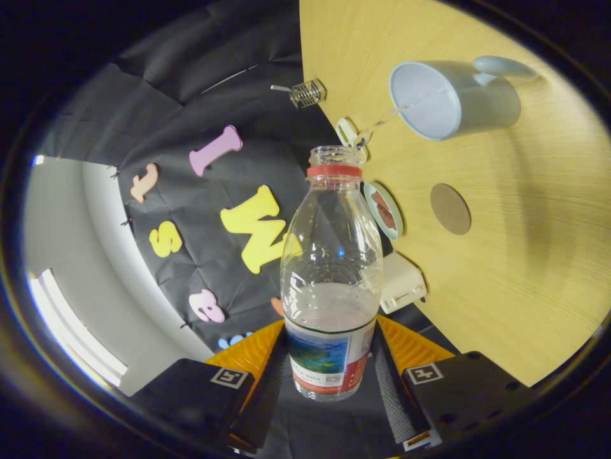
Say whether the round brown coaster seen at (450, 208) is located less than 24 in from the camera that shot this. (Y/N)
Y
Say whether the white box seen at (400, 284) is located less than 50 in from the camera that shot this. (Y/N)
Y
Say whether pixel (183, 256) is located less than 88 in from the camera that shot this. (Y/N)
Y
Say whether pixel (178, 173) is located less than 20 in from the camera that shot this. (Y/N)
N
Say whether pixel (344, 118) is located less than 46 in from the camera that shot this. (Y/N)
Y
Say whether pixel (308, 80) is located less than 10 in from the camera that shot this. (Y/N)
N
